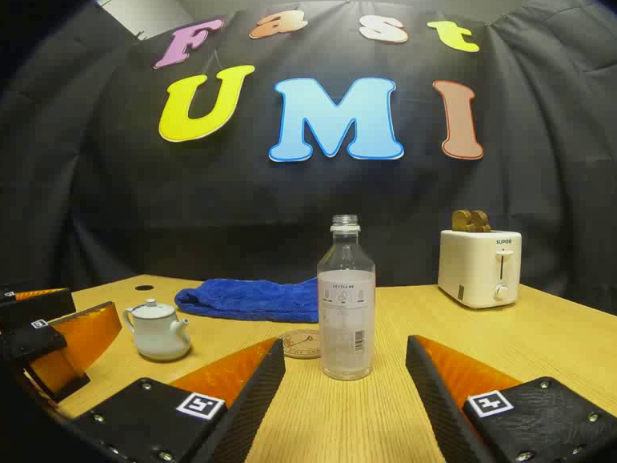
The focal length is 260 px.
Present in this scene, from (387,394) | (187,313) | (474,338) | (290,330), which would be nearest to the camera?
(387,394)

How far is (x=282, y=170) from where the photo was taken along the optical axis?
24.74 inches

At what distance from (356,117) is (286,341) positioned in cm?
59.6

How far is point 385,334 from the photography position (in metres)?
0.34

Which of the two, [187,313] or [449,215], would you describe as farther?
[449,215]

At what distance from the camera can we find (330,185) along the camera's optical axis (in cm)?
61.6

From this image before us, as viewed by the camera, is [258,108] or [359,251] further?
[258,108]

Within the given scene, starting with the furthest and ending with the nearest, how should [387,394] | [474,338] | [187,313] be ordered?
[187,313] > [474,338] > [387,394]

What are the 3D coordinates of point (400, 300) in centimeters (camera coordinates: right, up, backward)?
(18.9, -16.6, -49.1)

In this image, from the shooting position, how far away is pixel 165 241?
0.69 meters

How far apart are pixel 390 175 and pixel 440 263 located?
0.28m

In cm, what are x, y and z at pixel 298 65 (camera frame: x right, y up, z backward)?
(-5.2, 56.7, -61.9)

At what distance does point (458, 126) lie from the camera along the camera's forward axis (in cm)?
55.3

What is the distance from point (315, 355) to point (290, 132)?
574mm

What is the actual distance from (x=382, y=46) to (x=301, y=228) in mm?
691

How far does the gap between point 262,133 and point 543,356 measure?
77.2 cm

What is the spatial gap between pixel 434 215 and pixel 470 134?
11.27 inches

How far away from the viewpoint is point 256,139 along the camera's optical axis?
2.078 feet

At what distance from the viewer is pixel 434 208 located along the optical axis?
1.914 feet

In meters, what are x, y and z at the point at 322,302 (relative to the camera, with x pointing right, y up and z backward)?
(0.011, -0.074, -0.228)

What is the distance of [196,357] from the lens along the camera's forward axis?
0.27 meters

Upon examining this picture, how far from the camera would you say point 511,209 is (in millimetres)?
534

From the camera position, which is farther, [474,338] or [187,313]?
[187,313]
